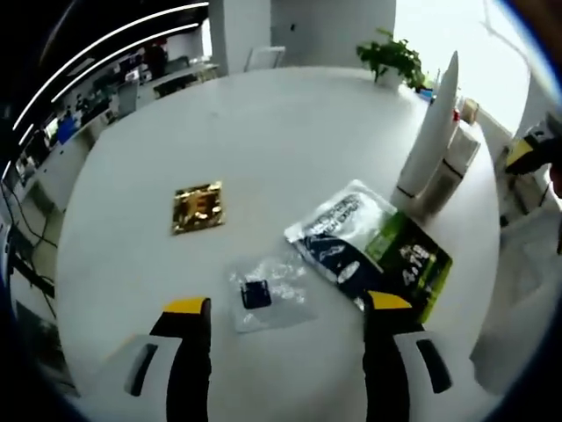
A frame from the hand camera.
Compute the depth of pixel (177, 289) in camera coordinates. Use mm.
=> 136 mm
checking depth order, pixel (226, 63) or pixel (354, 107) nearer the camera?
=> pixel (354, 107)
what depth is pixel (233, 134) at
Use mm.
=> 302 mm
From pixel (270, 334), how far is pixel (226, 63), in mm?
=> 2852 mm
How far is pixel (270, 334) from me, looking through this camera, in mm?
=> 118 mm
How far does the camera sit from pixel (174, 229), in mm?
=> 176 mm
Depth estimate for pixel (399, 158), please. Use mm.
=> 260 mm
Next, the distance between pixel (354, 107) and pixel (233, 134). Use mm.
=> 318 mm
